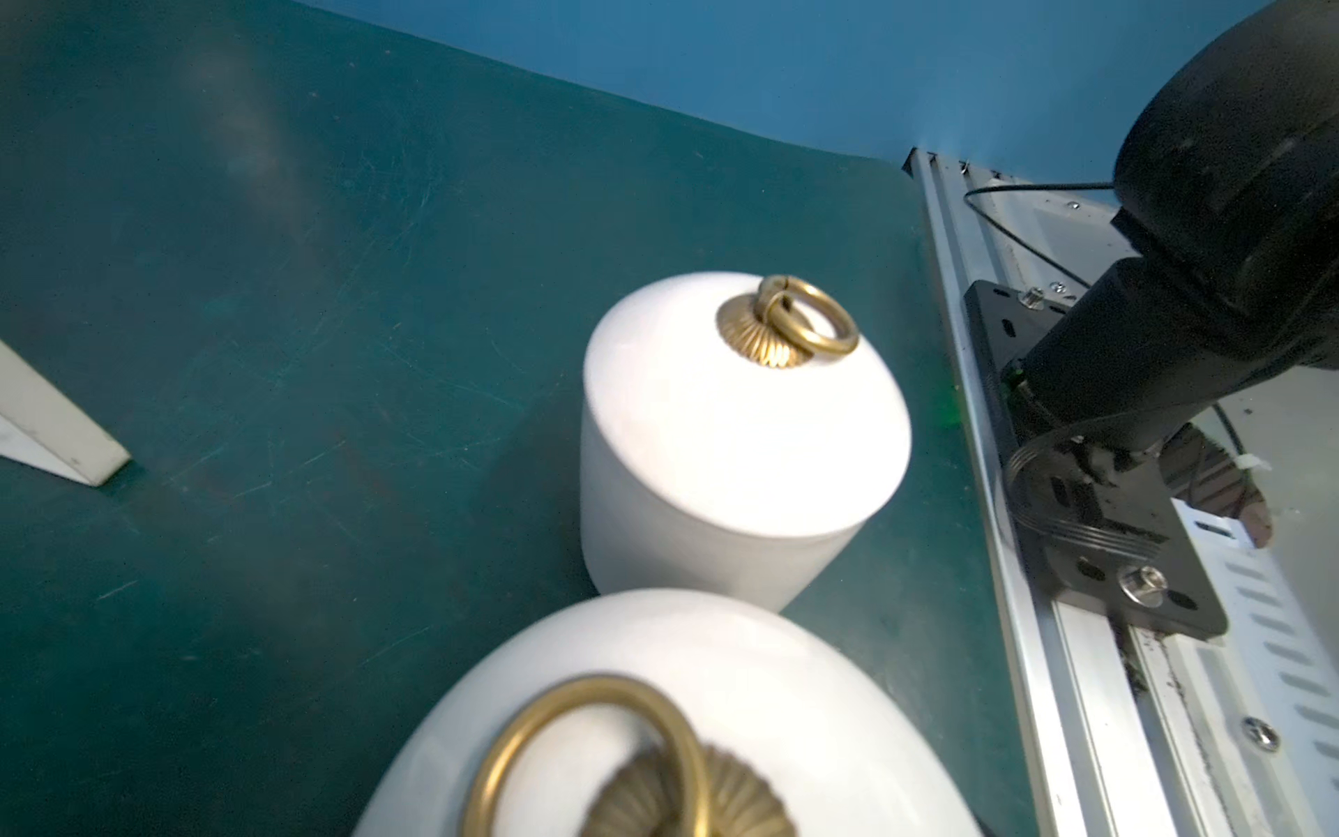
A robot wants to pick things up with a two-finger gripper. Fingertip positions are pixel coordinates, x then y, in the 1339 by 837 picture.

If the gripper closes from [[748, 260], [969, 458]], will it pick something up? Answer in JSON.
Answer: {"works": false, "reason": "misses"}

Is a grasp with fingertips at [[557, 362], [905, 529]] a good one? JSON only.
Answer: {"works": true}

